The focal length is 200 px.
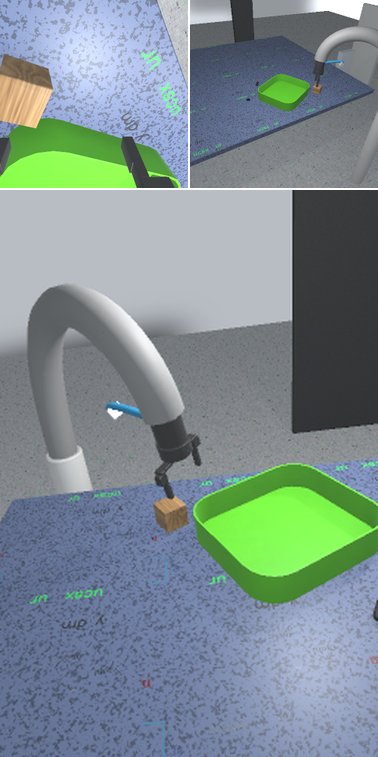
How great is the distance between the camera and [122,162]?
24.0cm

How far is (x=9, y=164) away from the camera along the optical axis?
18.9 cm

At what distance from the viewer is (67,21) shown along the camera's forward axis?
187 mm

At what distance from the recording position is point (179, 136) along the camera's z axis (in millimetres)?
324

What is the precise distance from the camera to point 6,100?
0.526 ft

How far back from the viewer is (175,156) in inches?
13.82
